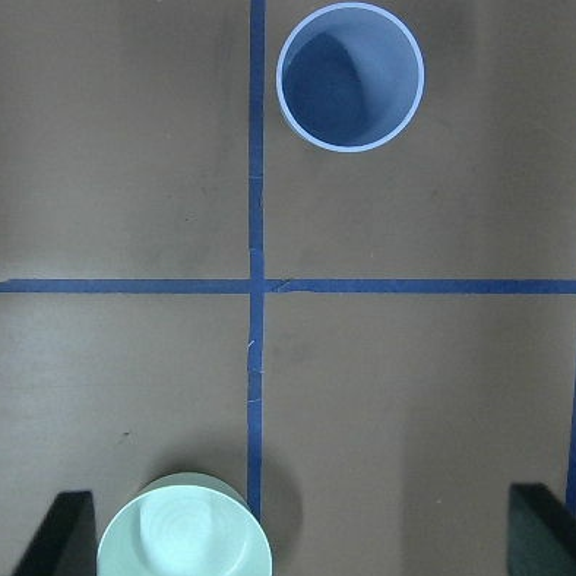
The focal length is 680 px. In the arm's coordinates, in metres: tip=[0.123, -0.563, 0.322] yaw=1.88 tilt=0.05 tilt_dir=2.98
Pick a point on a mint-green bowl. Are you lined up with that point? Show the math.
Mint-green bowl: at (184, 547)
Going straight down, the gripper lands at: (258, 311)
Offset right in the image ≈ -0.059 m
Offset up in the image ≈ -0.176 m
Image right, in the arm's axes = (cos(yaw), sin(yaw)) = (cos(1.88), sin(1.88)) = (-0.304, 0.953)
Image up, in the arm's axes = (-sin(yaw), cos(yaw)) = (-0.953, -0.304)
Move = offset right × image right + offset up × image up = -0.059 × (-0.304, 0.953) + (-0.176) × (-0.953, -0.304) = (0.186, -0.003) m
New position = tip + move = (0.123, -0.563) + (0.186, -0.003) = (0.309, -0.566) m
Length of the move = √(0.186² + (-0.003)²) = 0.186 m
Lined up (within 0.02 m)? 0.186 ≥ 0.02, so no
